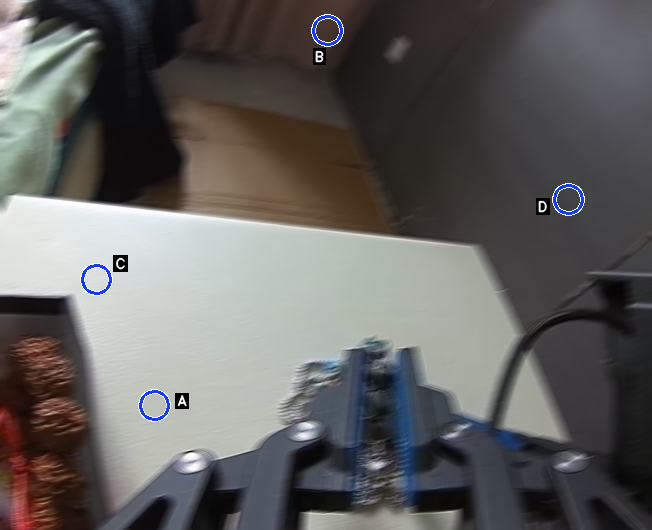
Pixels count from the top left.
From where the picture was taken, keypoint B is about 131.5 cm away.
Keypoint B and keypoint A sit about 155.2 cm from each other.
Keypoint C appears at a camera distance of 19.6 cm.
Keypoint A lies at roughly 17.1 cm from the camera.
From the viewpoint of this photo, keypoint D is 58.4 cm away.
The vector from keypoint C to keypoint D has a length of 72.8 cm.
